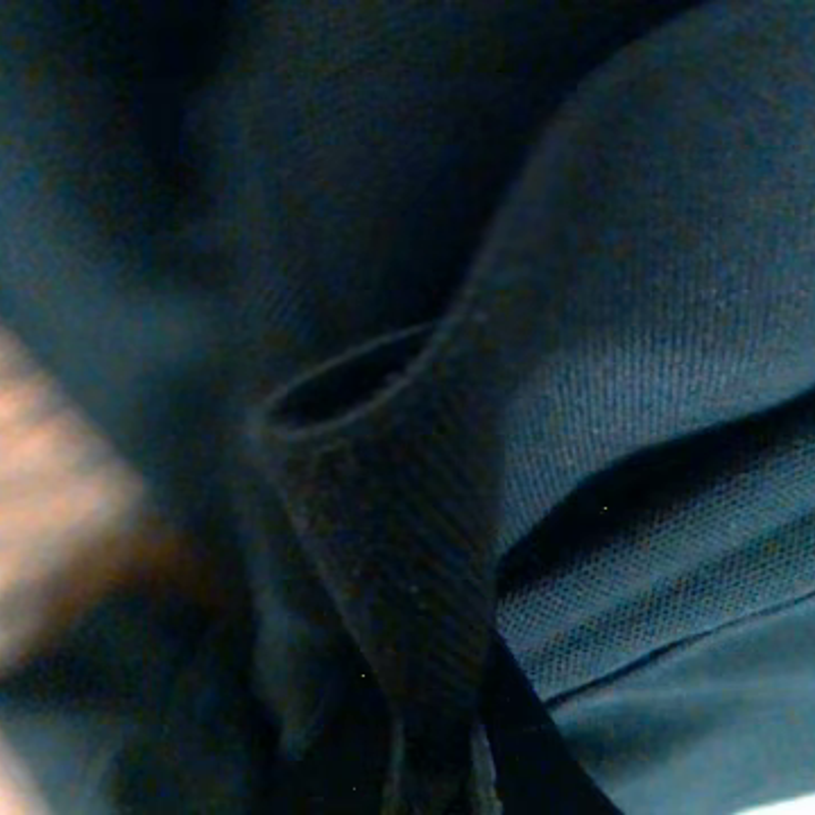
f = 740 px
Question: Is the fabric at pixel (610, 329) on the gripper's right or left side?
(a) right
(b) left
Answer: a

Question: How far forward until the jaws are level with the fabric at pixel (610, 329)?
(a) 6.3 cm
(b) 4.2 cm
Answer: b

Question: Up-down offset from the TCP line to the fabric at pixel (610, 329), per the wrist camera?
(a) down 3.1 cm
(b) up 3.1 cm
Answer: b

